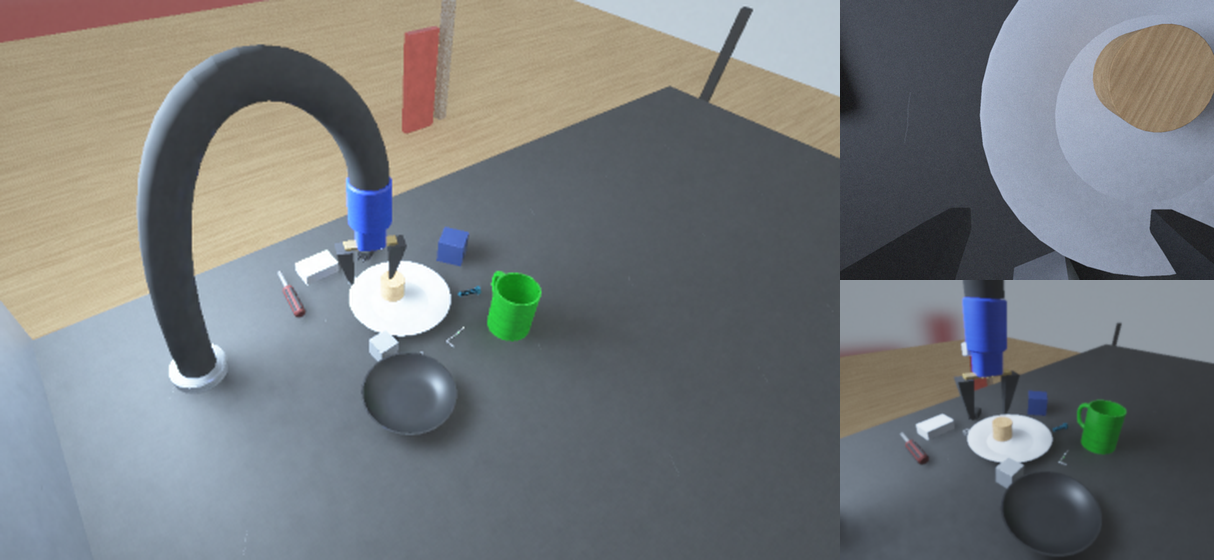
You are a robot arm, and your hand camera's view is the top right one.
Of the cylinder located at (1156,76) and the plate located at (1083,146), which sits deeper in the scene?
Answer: Looking at the cylinder located at (1156,76) and the plate located at (1083,146), the one further back is the plate.
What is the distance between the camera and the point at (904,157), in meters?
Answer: In this image, the depth of the point at (904,157) is roughly 0.208m.
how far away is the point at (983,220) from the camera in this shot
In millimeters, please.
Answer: The point at (983,220) lies at roughly 218mm from the camera.
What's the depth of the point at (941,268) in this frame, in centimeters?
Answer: The z-distance from the camera to the point at (941,268) is 7.7cm.
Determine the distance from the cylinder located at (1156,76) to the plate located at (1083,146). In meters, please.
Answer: The distance separating the cylinder located at (1156,76) and the plate located at (1083,146) is roughly 0.065m.
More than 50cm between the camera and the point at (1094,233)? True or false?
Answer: False
